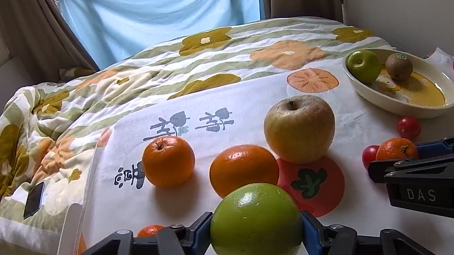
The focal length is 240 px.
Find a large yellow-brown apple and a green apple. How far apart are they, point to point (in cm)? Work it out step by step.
Large yellow-brown apple: at (300, 124), depth ≈ 21.9 cm
Green apple: at (256, 232), depth ≈ 11.3 cm
Gap in the image plane ≈ 7.8 cm
Depth gap = 21.9 - 11.3 = 10.6 cm
Distance = √(gap in the image plane² + depth gap²) = √(7.8² + 10.6²) = 13.2 cm
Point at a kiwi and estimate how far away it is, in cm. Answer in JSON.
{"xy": [398, 65], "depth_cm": 32.4}
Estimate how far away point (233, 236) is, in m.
0.115
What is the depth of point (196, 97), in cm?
37.8
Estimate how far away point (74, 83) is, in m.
0.986
